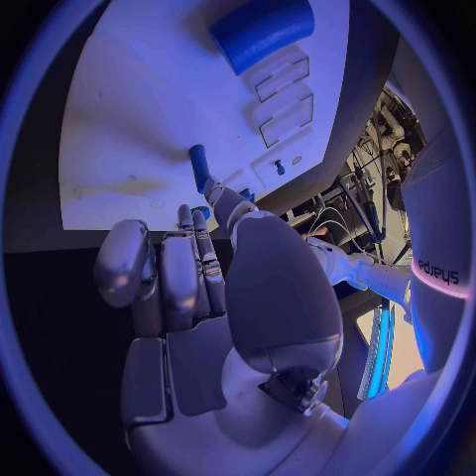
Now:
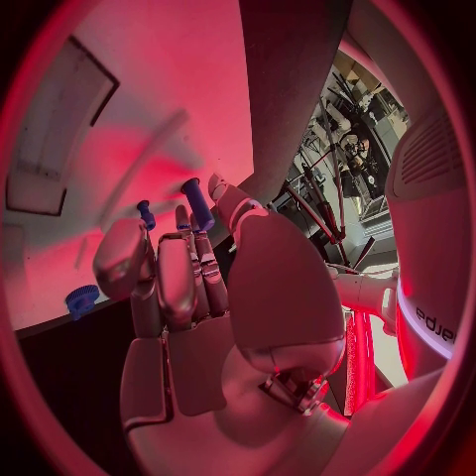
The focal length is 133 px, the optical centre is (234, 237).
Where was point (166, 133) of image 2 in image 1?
[301, 133]
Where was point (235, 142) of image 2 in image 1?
[320, 142]
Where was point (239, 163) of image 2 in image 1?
[317, 154]
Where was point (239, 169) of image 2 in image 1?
[316, 157]
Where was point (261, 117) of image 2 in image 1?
[334, 131]
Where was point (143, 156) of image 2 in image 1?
[290, 139]
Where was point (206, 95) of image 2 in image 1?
[318, 122]
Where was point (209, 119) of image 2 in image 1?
[315, 131]
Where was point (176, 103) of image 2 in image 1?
[308, 123]
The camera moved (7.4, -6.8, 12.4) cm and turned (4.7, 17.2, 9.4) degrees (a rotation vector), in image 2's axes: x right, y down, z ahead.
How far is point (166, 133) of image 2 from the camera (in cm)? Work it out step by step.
Same point in image 1: (301, 133)
Lens distortion: too large to triangulate
Estimated depth ≈ 7.3 cm
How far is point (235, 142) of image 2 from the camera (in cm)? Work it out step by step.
Same point in image 1: (320, 142)
Lens distortion: too large to triangulate
Estimated depth ≈ 13.1 cm
